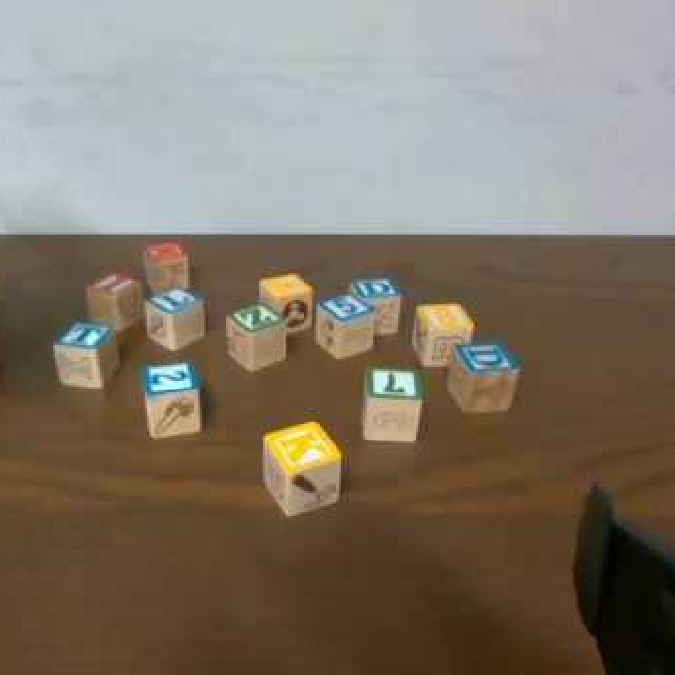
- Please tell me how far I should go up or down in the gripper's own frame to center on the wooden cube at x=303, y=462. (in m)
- The gripper's vertical error to the wooden cube at x=303, y=462, expressed in its own frame, is 0.103 metres down.
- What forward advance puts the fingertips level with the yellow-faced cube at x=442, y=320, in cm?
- 31.6 centimetres.
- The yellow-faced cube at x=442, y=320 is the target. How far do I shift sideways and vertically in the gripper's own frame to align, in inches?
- It's 4.8 inches right and 3.3 inches down in the gripper's frame.
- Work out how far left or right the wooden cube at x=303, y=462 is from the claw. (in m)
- 0.023 metres right.
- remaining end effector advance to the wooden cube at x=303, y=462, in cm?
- About 18.2 centimetres along the axis.
